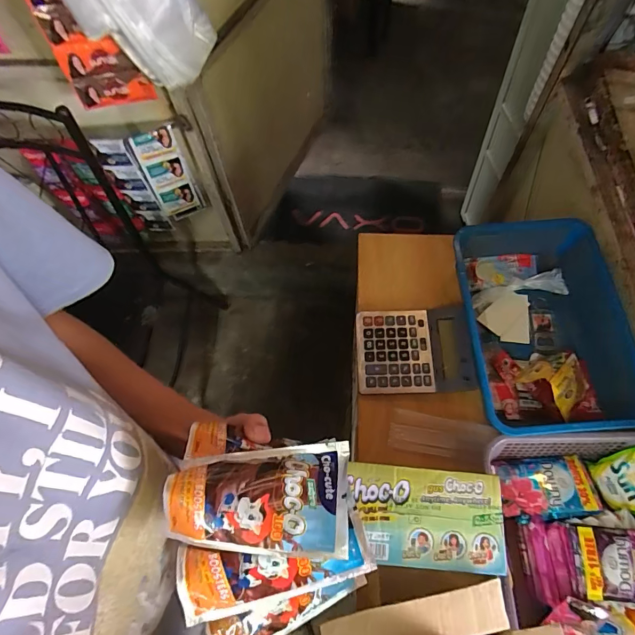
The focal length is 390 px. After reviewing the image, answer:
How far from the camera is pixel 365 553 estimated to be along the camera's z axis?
282 millimetres

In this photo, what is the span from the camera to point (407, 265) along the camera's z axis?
71.3cm

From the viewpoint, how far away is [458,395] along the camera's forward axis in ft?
1.995

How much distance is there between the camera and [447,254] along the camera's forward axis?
2.326 ft

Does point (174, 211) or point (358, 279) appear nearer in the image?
point (358, 279)

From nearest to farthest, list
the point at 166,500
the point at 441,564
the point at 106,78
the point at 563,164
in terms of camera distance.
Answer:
1. the point at 166,500
2. the point at 441,564
3. the point at 106,78
4. the point at 563,164

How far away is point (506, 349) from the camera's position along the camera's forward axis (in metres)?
0.654

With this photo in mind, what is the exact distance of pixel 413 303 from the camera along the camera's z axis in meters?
0.696

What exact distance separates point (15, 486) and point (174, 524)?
0.100m

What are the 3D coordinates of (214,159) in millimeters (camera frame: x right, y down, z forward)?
(-256, -405, 1043)

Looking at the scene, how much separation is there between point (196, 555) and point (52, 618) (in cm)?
8.6

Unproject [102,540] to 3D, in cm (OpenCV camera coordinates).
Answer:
(-15.7, 16.7, 30.1)

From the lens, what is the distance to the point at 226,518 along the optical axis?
278 mm

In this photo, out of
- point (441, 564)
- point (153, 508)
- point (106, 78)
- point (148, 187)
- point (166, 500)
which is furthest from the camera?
point (148, 187)

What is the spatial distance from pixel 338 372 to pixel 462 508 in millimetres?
1023

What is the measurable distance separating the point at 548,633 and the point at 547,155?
92.6cm

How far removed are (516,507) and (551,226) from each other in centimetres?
45.5

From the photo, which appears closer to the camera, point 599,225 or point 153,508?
point 153,508

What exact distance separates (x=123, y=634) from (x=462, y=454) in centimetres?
45.9

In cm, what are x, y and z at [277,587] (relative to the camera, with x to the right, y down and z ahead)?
(-2.6, 18.7, 26.9)

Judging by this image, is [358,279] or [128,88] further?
[128,88]

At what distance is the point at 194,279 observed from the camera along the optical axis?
1315mm

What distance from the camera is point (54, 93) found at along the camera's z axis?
2.842 ft
